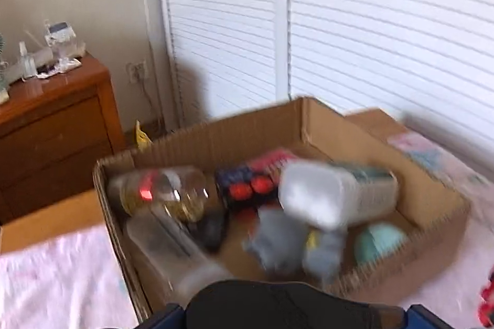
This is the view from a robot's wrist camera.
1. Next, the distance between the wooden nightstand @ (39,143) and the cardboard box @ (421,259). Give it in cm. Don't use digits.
one hundred five centimetres
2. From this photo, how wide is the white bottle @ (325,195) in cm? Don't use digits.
five centimetres
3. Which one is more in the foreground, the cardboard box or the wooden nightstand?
the cardboard box
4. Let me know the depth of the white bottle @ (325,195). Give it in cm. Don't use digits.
twenty-nine centimetres
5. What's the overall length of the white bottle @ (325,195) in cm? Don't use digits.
ten centimetres
